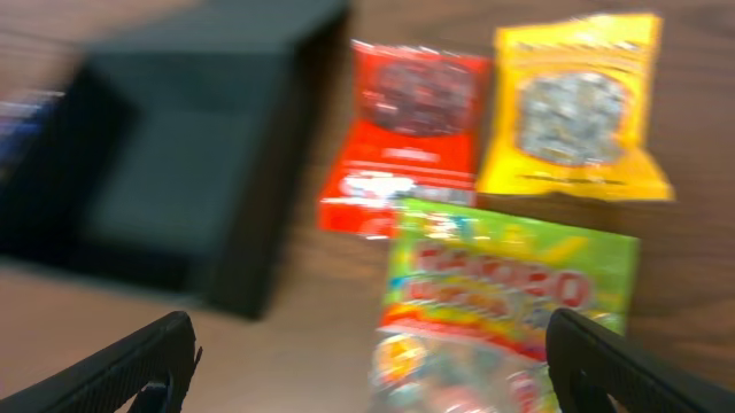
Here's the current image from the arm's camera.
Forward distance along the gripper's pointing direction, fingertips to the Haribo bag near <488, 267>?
12.3 cm

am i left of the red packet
yes

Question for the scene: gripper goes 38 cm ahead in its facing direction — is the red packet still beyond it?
no

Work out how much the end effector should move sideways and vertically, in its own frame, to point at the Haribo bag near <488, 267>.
right 7.7 cm, down 6.1 cm

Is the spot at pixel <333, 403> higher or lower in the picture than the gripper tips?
lower

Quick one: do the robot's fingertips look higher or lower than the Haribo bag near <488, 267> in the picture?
lower

